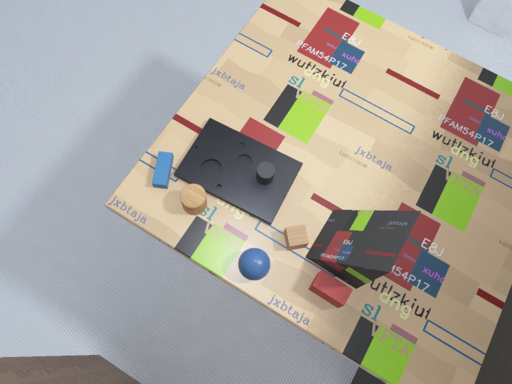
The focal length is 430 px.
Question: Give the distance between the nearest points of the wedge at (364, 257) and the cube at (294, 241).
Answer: 8 mm.

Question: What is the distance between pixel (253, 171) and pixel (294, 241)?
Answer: 160 mm.

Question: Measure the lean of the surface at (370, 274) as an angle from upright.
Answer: 0 degrees.

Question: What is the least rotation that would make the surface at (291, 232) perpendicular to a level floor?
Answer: 90 degrees.

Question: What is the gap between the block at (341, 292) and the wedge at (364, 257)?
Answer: 16 mm.

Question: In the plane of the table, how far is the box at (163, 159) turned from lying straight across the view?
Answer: 84 degrees.

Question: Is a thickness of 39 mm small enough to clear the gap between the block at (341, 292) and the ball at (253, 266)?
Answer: Yes.

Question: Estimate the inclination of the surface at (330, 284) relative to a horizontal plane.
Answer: 0 degrees.

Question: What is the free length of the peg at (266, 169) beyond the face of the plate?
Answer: 35 mm.

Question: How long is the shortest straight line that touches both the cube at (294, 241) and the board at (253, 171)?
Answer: 27 mm.

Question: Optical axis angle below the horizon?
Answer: 69 degrees.

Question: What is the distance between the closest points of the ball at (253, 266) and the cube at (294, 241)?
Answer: 41 mm.

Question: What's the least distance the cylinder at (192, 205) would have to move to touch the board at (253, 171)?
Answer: 7 mm.

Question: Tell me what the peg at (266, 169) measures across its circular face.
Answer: 34 mm.

